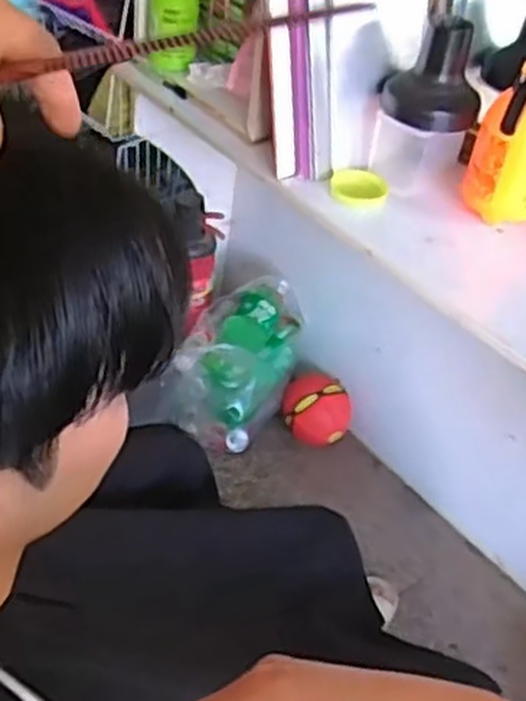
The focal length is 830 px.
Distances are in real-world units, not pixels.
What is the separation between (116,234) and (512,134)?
962 millimetres

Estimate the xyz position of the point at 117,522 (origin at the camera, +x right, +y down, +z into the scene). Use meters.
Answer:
(-0.144, 0.170, 0.811)

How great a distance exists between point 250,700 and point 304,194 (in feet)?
3.576

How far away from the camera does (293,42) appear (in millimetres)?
1242

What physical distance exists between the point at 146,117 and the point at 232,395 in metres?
0.780

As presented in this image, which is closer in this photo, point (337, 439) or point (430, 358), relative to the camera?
point (430, 358)

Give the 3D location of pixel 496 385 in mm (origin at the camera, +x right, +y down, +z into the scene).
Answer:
(430, 65, 1557)

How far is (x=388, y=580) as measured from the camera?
1636 mm

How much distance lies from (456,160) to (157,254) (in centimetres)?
115.7

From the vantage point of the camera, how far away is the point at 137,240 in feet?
1.109

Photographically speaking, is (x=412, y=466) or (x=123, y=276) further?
(x=412, y=466)

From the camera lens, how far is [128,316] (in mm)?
343

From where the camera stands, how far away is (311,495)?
180.5cm

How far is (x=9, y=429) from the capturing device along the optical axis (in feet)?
1.003

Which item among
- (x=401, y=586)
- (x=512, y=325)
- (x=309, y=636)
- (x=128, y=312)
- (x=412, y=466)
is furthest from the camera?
(x=412, y=466)

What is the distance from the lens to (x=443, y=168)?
1379 mm

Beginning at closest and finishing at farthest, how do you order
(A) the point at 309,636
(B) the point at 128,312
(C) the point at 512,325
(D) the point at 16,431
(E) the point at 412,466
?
(D) the point at 16,431 < (B) the point at 128,312 < (A) the point at 309,636 < (C) the point at 512,325 < (E) the point at 412,466

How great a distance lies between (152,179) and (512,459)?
97.8 centimetres

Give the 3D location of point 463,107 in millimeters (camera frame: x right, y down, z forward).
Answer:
(307, -374, 1286)

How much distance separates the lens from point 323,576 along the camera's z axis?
1.077m

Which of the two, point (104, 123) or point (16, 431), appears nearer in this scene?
point (16, 431)

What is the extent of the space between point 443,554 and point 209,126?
0.962 meters

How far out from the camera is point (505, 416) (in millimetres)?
1570
